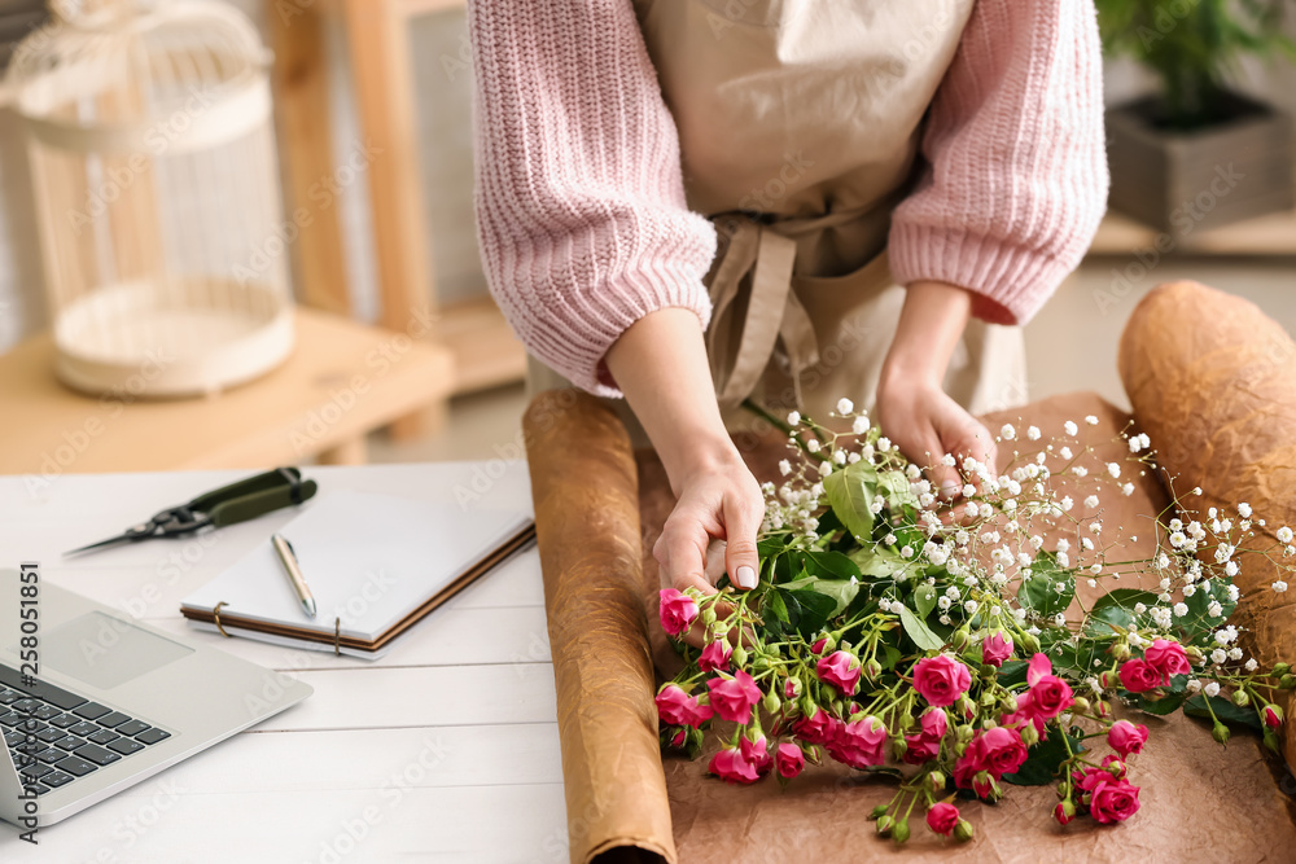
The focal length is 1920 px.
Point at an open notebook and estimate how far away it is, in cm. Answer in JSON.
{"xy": [359, 571], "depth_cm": 128.3}
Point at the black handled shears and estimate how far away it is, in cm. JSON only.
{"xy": [219, 507], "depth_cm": 134.9}
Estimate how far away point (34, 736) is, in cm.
112.0
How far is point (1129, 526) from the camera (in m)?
1.272
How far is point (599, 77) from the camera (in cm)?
131.5
